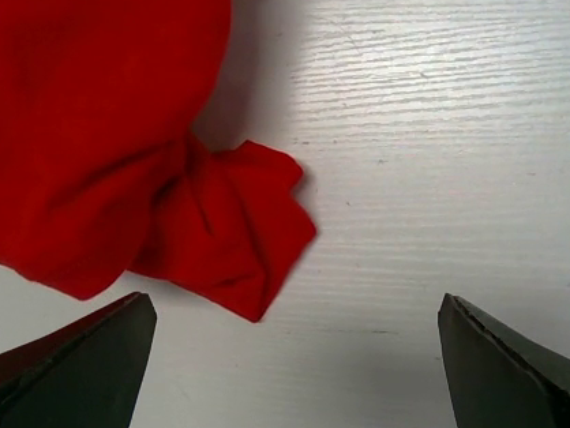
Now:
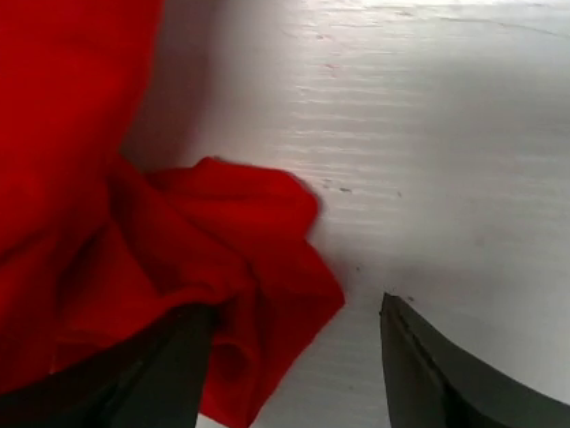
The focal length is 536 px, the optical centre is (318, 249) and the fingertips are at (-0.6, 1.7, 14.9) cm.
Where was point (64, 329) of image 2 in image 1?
[148, 241]
